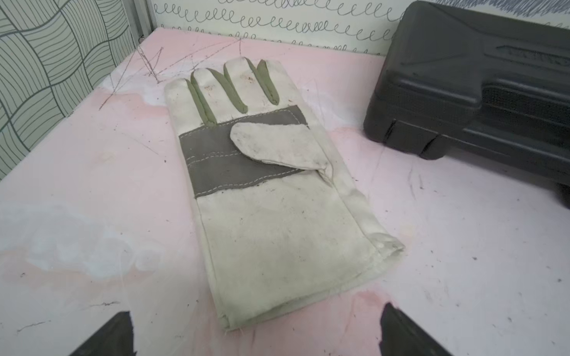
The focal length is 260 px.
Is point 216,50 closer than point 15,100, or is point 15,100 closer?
point 15,100

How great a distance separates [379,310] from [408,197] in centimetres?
9.2

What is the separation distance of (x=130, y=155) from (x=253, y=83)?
0.142 m

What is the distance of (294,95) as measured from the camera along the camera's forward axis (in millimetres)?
279

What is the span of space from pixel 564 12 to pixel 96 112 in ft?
1.769

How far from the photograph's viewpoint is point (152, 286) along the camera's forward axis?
0.498ft

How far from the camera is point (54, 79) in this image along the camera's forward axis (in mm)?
277

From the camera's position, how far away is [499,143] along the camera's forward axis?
0.209m

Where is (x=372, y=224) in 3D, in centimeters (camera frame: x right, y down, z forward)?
(6.0, 3.0, 18.9)

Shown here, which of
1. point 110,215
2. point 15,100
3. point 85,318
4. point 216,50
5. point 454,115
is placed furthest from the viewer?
point 216,50

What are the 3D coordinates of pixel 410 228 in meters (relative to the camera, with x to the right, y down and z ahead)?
(0.091, 0.034, 0.201)

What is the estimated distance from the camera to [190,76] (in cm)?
29.8

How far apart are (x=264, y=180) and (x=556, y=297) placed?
0.654 ft

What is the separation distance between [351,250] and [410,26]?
220mm

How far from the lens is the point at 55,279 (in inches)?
5.81

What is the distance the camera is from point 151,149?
22.0 cm

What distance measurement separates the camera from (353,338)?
0.494ft

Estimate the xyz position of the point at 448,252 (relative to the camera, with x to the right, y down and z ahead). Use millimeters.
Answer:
(112, 48, 193)

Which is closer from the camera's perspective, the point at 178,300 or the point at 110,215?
the point at 178,300

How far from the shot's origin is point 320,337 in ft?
0.487

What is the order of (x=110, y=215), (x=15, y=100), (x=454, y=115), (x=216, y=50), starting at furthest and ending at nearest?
(x=216, y=50) → (x=15, y=100) → (x=454, y=115) → (x=110, y=215)

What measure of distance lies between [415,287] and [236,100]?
0.208 meters

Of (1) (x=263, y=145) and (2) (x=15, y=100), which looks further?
(2) (x=15, y=100)
